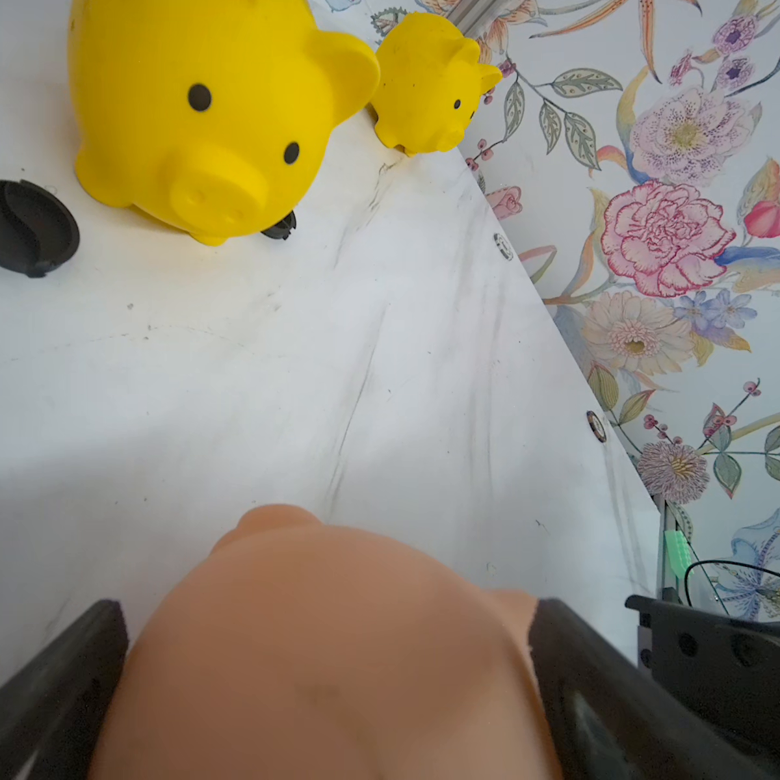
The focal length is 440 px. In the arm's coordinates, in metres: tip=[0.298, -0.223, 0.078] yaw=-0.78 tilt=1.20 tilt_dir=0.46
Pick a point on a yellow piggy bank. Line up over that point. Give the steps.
Yellow piggy bank: at (216, 90)
Spot straight below the gripper: (186, 653)
Offset right in the image ≈ -0.055 m, after correcting for the viewing angle (in raw pixels, the point is right of the landing spot)
Offset up in the image ≈ 0.138 m
Image right, in the arm's axes = (cos(yaw), sin(yaw)) = (cos(-0.78), sin(-0.78)) = (0.711, -0.703)
Image up, in the arm's axes = (-sin(yaw), cos(yaw)) = (0.703, 0.711)
Move = offset right × image right + offset up × image up = -0.055 × (0.711, -0.703) + 0.138 × (0.703, 0.711) = (0.058, 0.137) m
Target = tip + move = (0.298, -0.223) + (0.058, 0.137) = (0.356, -0.086) m
Length of the move = √(0.058² + 0.137²) = 0.149 m
Lined up to begin with (within 0.02 m)? 0.149 ≥ 0.02, so no
